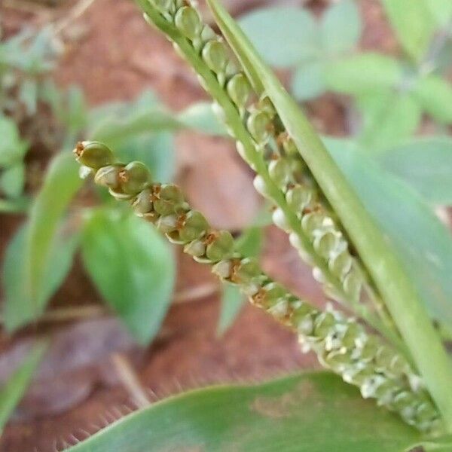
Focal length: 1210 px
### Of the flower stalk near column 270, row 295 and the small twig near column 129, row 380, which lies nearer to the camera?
The flower stalk.

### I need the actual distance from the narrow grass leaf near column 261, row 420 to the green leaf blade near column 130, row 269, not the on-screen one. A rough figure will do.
~2in.

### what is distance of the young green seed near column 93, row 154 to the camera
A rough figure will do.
~3in.

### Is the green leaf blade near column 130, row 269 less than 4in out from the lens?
No.

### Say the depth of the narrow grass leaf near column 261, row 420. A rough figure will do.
~4in.

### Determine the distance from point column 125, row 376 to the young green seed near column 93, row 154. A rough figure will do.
~3in.

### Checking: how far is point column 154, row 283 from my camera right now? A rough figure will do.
~5in.

